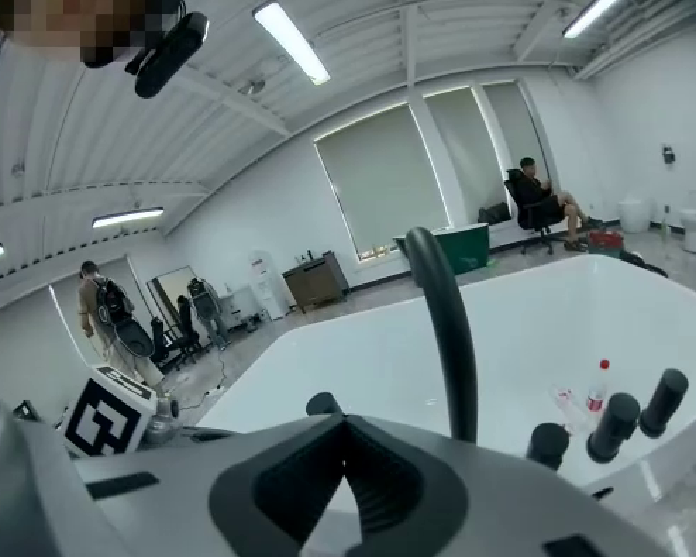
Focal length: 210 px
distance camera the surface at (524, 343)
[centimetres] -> Around 67.7cm.
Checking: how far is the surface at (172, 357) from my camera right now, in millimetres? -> It's about 3258mm away.
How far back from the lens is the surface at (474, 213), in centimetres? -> Maybe 289.5cm.
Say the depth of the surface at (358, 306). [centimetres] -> Approximately 273.3cm.
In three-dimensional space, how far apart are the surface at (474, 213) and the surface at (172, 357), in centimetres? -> Around 591.2cm.
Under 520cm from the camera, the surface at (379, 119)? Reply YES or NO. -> YES
